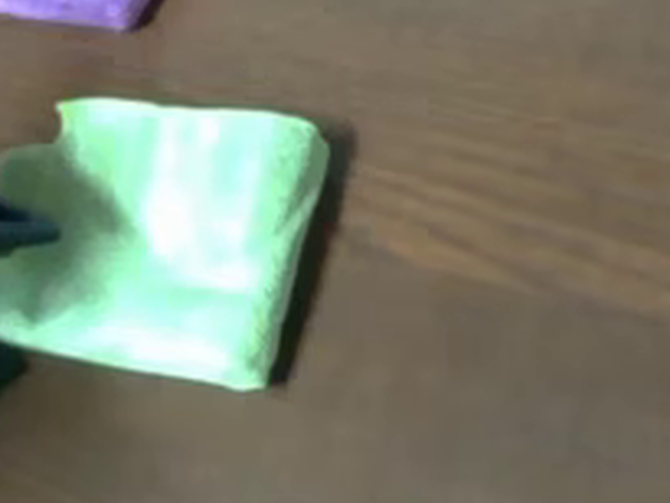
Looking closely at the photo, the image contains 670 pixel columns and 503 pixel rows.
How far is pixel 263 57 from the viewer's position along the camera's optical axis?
570mm

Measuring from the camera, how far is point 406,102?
1.715 ft

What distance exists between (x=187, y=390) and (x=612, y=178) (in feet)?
0.691

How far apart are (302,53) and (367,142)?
0.075 meters

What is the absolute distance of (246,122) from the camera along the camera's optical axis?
1.615 ft

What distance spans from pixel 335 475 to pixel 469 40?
0.230m

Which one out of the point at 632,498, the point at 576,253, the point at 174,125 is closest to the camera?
the point at 632,498

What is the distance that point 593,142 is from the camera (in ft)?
1.564

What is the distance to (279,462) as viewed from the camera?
44.3 centimetres

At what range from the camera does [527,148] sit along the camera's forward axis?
486 millimetres

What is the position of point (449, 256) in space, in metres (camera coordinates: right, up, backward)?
(0.051, -0.002, -0.469)

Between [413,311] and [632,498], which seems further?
[413,311]

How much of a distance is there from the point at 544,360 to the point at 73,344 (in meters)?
0.209

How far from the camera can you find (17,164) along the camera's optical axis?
20.98 inches

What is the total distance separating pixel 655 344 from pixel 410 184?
14.0cm

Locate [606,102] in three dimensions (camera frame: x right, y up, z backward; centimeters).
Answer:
(12.6, 6.9, -48.6)

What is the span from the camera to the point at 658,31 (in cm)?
49.8

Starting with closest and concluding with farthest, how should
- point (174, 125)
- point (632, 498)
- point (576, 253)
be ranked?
point (632, 498), point (576, 253), point (174, 125)

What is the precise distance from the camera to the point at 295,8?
1.911 feet

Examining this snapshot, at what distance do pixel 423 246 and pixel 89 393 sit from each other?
6.53 inches

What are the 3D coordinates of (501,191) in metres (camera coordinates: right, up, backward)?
(0.076, 0.027, -0.479)

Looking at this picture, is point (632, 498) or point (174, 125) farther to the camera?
point (174, 125)

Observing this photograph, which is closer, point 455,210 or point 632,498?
point 632,498
